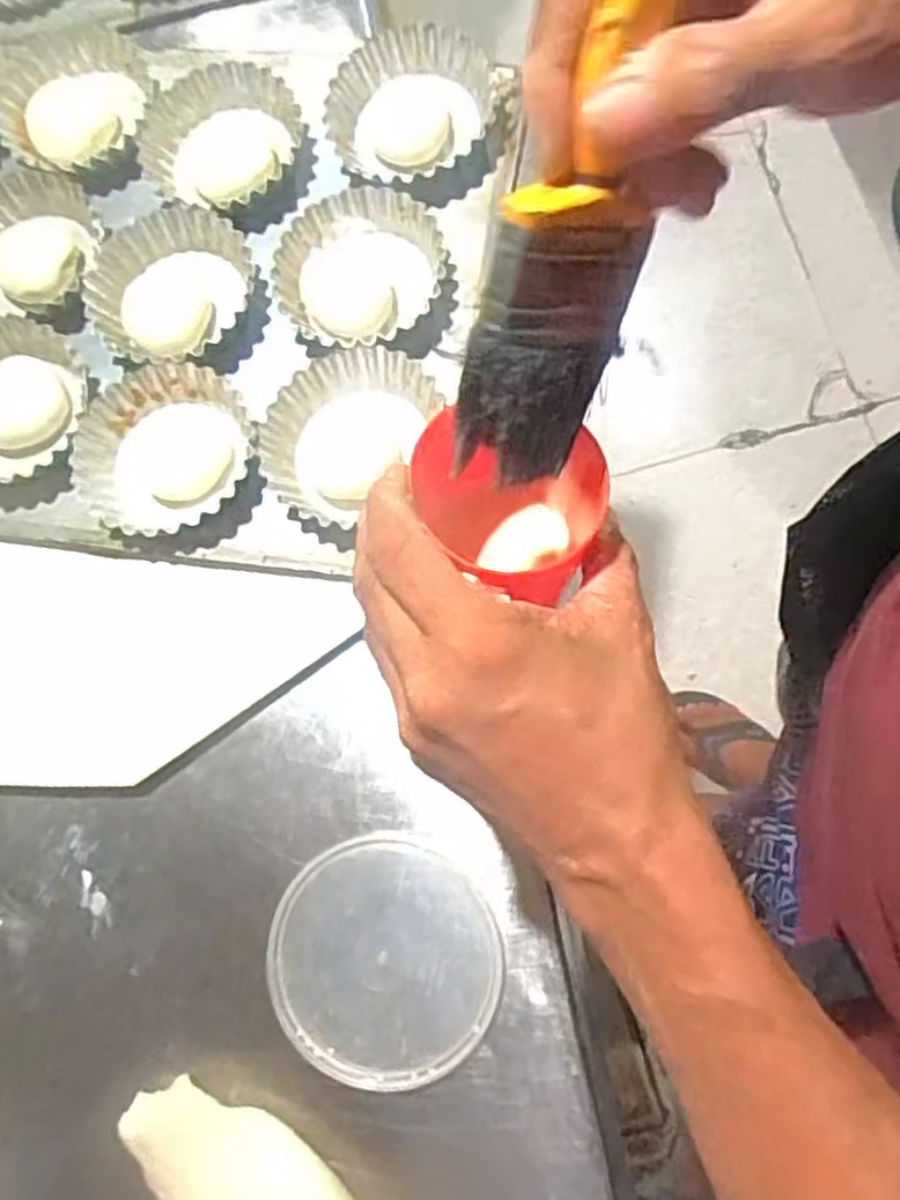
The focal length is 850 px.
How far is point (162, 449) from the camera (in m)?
0.462
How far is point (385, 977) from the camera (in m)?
0.421
